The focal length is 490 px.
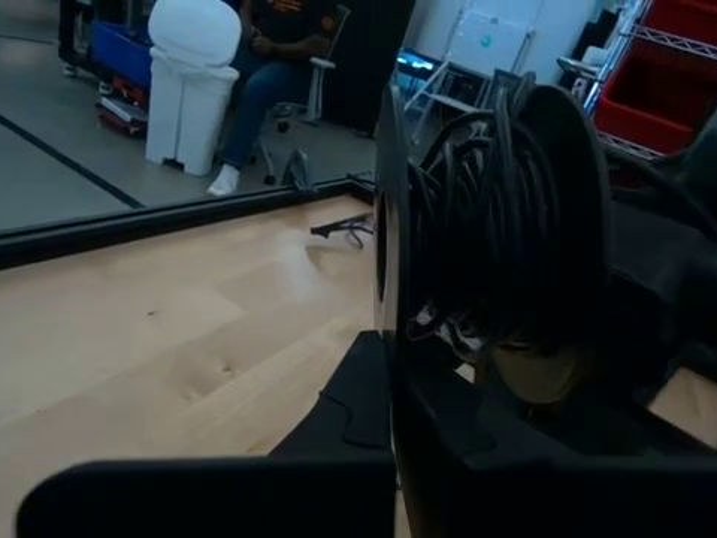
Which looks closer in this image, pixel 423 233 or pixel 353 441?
pixel 353 441

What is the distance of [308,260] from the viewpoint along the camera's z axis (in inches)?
18.71

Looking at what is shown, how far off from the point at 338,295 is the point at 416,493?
357 mm

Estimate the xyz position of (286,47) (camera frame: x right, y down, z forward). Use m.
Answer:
(-0.407, -1.238, 2.690)

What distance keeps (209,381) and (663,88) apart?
1.865 m

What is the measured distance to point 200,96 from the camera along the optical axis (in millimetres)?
2509

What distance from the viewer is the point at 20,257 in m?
0.326

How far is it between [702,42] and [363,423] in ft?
6.177

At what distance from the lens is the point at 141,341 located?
0.302 meters

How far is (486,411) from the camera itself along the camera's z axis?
2.73 inches

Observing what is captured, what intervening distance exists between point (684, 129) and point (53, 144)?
280.2cm

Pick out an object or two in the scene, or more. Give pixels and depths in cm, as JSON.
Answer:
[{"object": "round disc", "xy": [584, 209], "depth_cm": 10.3}]

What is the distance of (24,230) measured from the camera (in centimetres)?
33.2

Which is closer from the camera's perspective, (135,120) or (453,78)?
(135,120)

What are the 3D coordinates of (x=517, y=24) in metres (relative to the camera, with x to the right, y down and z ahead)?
(1.317, -2.027, 4.032)

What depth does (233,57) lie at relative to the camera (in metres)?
2.464

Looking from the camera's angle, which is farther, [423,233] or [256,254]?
[256,254]

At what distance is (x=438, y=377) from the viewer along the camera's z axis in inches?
3.20
